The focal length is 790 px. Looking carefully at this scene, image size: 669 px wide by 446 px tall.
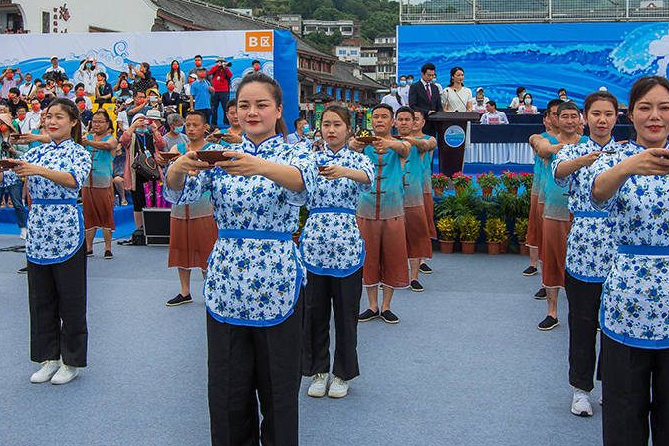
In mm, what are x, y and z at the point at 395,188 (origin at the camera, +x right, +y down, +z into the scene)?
(479, -271, 6152)

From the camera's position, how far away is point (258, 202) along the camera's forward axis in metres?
2.97

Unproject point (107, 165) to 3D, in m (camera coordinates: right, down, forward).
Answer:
(-2.25, -0.58, 7.93)

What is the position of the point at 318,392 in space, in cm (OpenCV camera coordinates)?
(-9, 96, 463)

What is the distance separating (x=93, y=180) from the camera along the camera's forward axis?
311 inches

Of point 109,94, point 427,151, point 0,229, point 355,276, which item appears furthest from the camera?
point 109,94

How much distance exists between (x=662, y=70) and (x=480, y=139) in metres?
7.45

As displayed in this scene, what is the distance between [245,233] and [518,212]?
6.49 metres

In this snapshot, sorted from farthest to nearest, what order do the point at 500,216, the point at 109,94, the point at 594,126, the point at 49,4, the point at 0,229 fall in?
the point at 49,4 → the point at 109,94 → the point at 0,229 → the point at 500,216 → the point at 594,126

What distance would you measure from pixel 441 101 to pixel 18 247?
6095 millimetres

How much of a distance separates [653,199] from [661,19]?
17049mm

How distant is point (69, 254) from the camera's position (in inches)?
189

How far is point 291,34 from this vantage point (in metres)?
15.3

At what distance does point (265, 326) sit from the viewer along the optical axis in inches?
119

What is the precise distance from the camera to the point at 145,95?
14.4 m

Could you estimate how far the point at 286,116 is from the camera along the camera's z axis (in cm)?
1515

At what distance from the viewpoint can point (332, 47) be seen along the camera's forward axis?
46698 millimetres

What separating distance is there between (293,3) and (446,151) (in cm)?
4449

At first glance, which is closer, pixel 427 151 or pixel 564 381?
pixel 564 381

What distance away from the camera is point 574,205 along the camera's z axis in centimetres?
441

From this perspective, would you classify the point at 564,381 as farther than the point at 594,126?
Yes

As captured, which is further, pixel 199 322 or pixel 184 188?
pixel 199 322

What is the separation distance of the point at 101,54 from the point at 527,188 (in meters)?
9.84
